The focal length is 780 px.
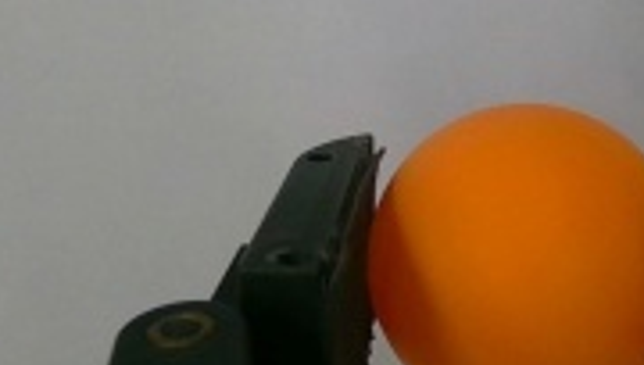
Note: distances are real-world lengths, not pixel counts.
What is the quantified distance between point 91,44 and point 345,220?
0.359 feet

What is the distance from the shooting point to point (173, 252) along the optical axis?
0.535 feet

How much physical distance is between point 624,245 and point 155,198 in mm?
109

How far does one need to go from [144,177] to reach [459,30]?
72 mm

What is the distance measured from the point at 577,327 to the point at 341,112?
9.2 cm

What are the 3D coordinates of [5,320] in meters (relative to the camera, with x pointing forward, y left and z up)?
(0.167, 0.062, -0.027)

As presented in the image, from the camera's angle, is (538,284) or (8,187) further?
(8,187)

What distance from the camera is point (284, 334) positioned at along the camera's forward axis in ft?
0.241

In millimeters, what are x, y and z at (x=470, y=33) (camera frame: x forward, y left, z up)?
(160, -31, 31)

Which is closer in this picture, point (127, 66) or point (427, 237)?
point (427, 237)

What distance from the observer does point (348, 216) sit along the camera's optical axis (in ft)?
0.275

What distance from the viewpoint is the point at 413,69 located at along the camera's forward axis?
161 millimetres

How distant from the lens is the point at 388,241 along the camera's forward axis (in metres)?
0.089

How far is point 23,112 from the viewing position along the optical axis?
17.3cm

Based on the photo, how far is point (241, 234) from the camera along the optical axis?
0.529ft

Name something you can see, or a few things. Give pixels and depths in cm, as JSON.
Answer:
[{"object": "orange ball", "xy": [531, 263], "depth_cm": 7.6}]

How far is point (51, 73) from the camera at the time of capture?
6.84 inches
